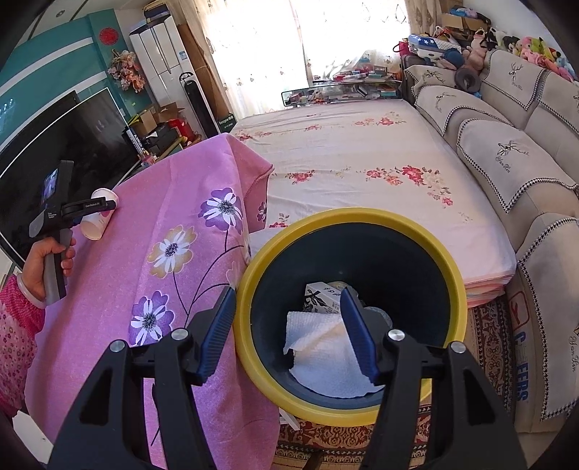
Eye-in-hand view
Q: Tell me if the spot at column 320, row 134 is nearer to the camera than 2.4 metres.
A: yes
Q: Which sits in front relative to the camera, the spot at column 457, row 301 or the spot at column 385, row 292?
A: It looks like the spot at column 457, row 301 is nearer.
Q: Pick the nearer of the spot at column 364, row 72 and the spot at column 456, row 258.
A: The spot at column 456, row 258 is closest.
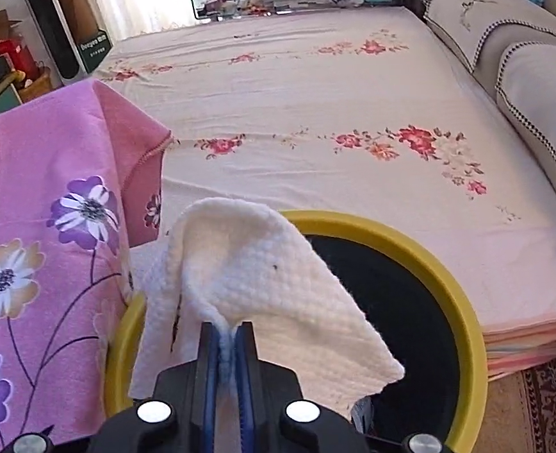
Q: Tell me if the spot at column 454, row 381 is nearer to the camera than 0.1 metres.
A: no
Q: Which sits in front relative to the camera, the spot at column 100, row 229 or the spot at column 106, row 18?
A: It looks like the spot at column 100, row 229 is nearer.
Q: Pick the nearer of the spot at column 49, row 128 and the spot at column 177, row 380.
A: The spot at column 177, row 380 is closest.
